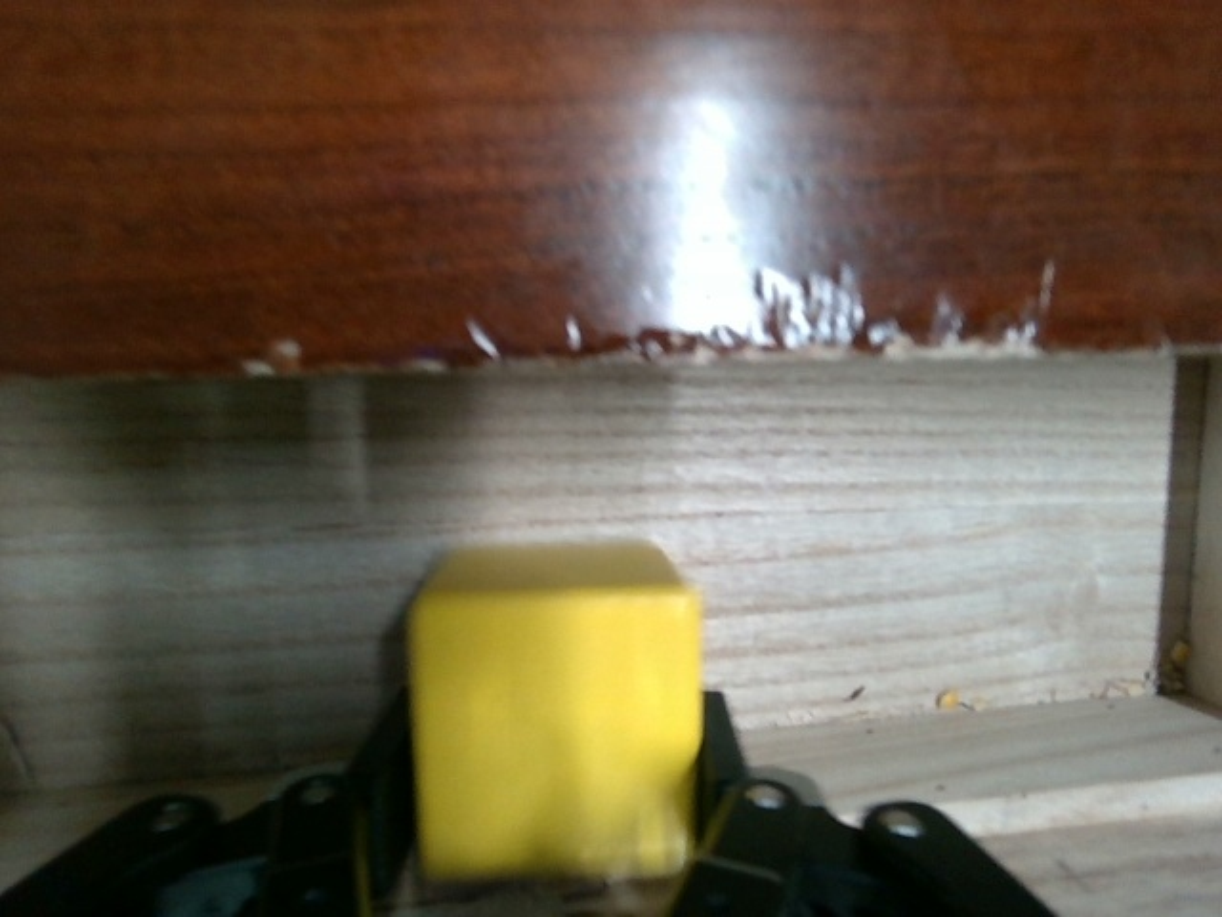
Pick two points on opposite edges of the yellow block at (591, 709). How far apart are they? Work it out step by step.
Physical size: about 4.8 cm
Edges: (412, 714), (700, 707)
Size in the image = sqrt((700 - 412)^2 + (714 - 707)^2) = 288 px
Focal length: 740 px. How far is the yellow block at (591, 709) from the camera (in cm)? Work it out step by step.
Distance from the camera = focal length * physical size / size in the image = 740 * 4.8 / 288 = 12.3 cm
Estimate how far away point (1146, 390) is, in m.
0.190
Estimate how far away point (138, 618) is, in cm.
15.9
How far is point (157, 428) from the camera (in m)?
0.156
